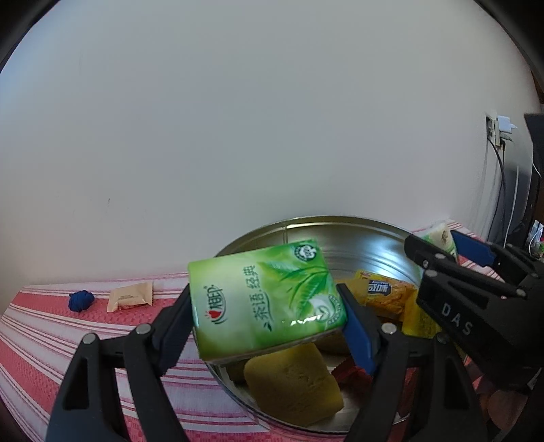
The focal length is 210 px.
(1) depth of the spot at column 250, row 339
Solution: 8.4 cm
(2) Say the depth of the spot at column 124, row 215.
Solution: 30.2 cm
(3) So how far away from us is the spot at column 122, row 202 in this picture?
Solution: 29.1 cm
(4) I'd like the distance from the camera to the spot at column 211, row 269.
Solution: 10.1 cm
(5) The spot at column 302, row 144 and the spot at column 122, row 202: distance?
Solution: 31.0 cm
